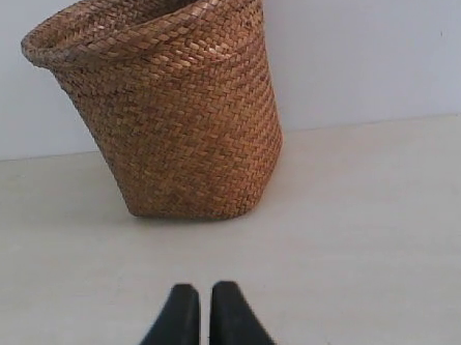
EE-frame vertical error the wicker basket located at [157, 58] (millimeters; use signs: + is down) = -20
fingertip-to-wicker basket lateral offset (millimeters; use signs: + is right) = -36
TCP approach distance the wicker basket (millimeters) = 346
